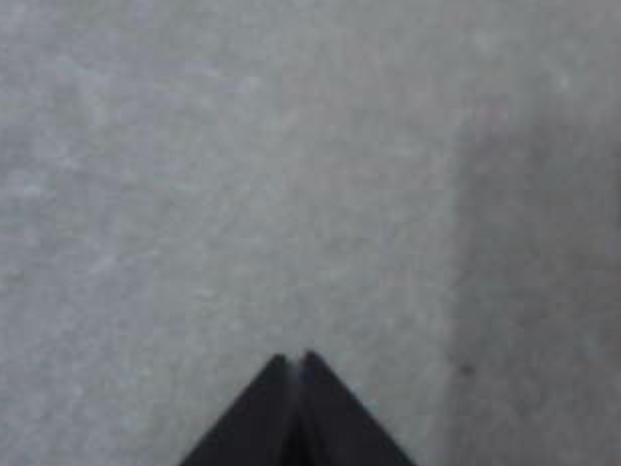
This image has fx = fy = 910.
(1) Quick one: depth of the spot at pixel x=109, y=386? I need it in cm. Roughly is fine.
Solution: 26cm
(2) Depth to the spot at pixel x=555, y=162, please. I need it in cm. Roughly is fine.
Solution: 36cm
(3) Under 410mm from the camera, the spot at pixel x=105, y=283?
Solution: yes
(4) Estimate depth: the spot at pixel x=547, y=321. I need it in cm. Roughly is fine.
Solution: 30cm
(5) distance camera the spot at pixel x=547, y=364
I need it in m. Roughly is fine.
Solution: 0.29m
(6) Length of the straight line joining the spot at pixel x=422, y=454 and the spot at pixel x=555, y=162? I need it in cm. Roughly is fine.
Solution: 15cm
